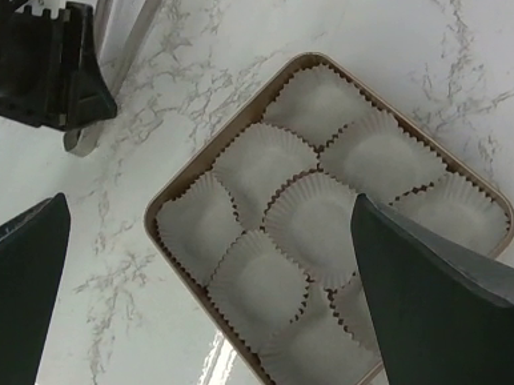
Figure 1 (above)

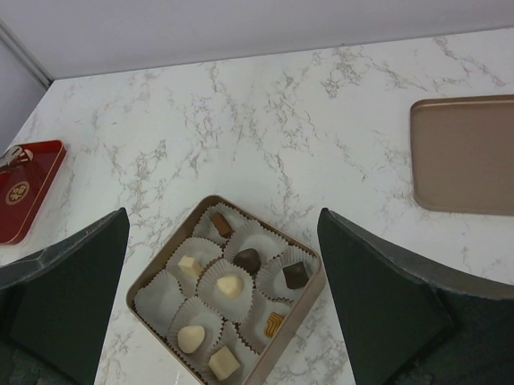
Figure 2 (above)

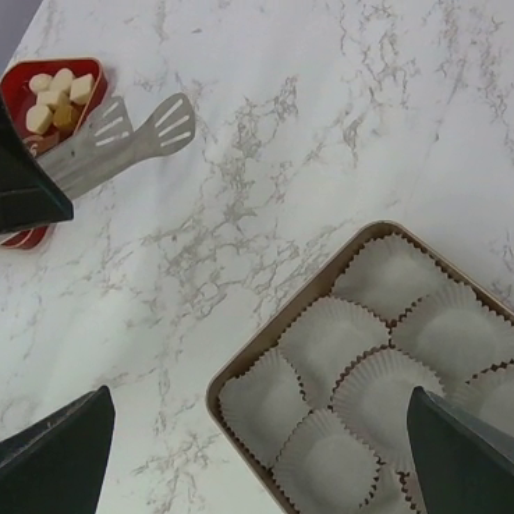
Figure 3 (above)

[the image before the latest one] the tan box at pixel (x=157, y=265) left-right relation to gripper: left
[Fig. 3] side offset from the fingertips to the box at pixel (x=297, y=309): right 2.6 cm
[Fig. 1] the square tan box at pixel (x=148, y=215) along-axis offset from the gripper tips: 12.5 cm
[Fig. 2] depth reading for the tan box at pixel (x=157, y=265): 46.1 cm
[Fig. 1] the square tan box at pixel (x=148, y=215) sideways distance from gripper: left 4.6 cm
